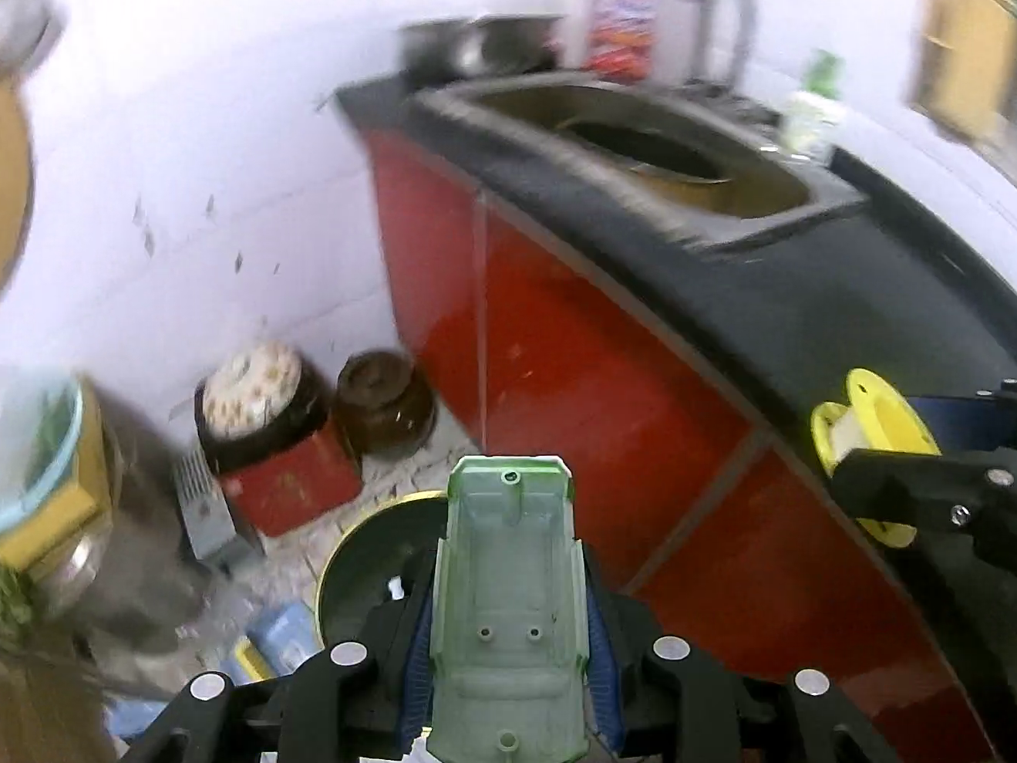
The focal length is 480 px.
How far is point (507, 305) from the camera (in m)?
0.571
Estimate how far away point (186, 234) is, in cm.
62.8
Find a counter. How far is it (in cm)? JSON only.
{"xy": [888, 308], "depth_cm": 30.4}
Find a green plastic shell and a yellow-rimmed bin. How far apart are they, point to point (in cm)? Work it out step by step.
Green plastic shell: at (508, 624), depth ~ 10.0 cm
Yellow-rimmed bin: at (356, 570), depth ~ 50.3 cm
Gap across the image ~ 19.5 cm
Depth gap = 50.3 - 10.0 = 40.3 cm
Distance = sqrt(gap across the image**2 + depth gap**2) = sqrt(19.5**2 + 40.3**2) = 44.8 cm
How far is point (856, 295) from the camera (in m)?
0.307
